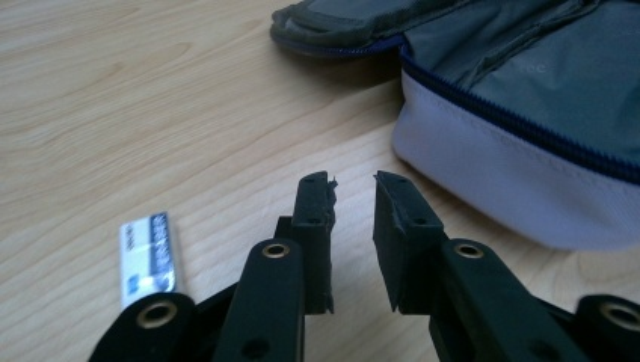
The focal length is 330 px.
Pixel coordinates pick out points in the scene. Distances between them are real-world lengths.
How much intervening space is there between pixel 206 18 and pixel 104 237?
0.538 ft

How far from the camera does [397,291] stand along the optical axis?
77 millimetres

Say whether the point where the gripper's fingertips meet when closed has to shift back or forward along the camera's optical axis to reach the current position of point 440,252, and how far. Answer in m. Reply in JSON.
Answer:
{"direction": "back", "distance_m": 0.043}

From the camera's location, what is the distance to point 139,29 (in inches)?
8.58

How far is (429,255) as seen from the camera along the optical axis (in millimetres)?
73

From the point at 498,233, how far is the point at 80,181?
0.183 meters

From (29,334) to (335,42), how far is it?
0.161 m

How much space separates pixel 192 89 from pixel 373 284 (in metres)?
0.142

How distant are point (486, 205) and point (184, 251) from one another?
121mm

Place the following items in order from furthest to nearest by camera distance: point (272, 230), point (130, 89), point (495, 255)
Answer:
point (130, 89), point (272, 230), point (495, 255)

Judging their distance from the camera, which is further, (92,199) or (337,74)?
(337,74)

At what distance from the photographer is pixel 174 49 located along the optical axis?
0.673 feet

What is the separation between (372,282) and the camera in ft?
0.395

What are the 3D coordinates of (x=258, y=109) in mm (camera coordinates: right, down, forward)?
(-32, -38, 173)

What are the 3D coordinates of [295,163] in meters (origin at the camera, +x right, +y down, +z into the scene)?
(-0.012, -0.008, 0.152)

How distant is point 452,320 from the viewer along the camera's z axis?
0.217 feet

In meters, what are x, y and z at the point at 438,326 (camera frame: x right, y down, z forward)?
(0.025, 0.031, 0.069)

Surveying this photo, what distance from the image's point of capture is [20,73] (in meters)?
0.192

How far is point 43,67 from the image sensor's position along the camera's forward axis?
0.641 feet

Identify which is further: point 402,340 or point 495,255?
point 402,340

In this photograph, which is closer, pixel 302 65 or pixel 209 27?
pixel 302 65

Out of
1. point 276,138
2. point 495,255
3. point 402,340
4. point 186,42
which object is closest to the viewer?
point 495,255

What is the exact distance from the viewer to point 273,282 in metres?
0.062

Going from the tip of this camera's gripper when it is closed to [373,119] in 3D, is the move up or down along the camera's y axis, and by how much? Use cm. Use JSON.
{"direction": "up", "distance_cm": 3.9}

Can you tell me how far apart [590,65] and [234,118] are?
193 millimetres

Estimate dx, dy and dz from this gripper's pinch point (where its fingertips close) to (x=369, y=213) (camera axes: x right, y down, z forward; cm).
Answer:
(1.1, 0.6, 2.4)

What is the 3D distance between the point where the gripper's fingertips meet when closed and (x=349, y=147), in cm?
5.0
